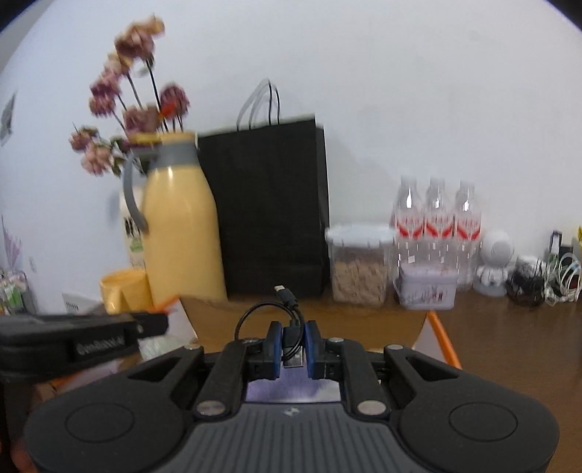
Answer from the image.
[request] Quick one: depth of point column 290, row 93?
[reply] 53.9 centimeters
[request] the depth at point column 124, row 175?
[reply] 34.2 centimeters
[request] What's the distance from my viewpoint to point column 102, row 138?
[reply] 70.1 centimeters
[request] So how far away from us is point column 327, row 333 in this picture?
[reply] 30.3 centimeters
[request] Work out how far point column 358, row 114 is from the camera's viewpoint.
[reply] 51.5 centimeters
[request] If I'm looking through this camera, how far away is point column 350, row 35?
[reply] 47.3 centimeters
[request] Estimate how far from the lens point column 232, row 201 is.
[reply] 51.3 centimeters
